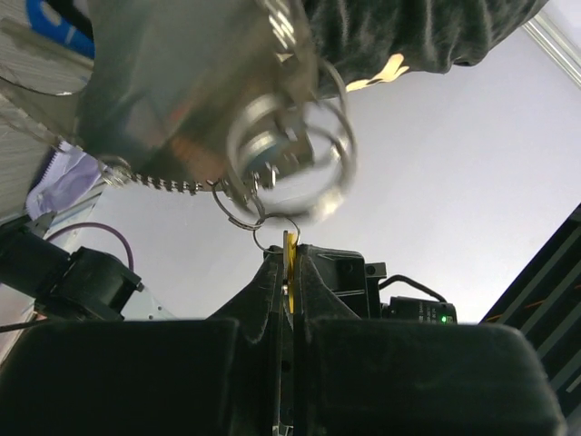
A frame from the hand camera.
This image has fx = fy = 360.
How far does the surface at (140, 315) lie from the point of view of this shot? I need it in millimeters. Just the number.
430

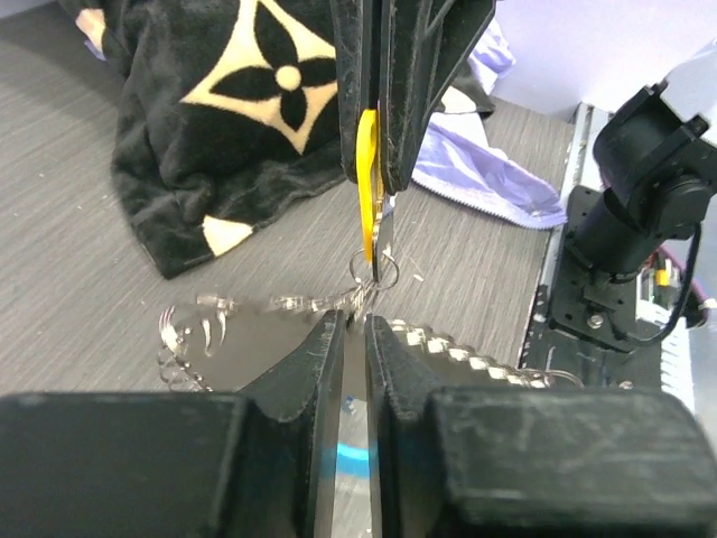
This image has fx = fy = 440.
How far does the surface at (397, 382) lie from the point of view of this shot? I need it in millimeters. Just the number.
86

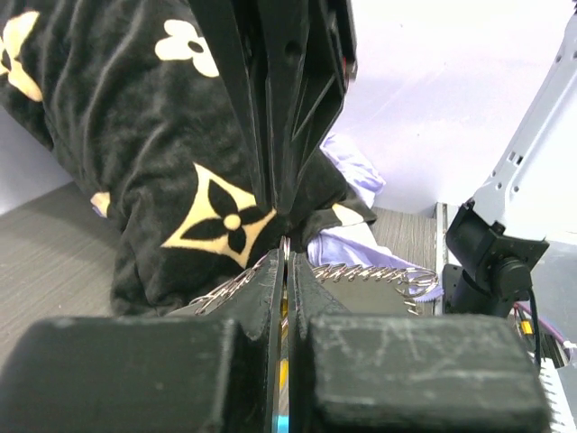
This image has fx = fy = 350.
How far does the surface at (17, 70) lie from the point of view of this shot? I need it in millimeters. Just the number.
466

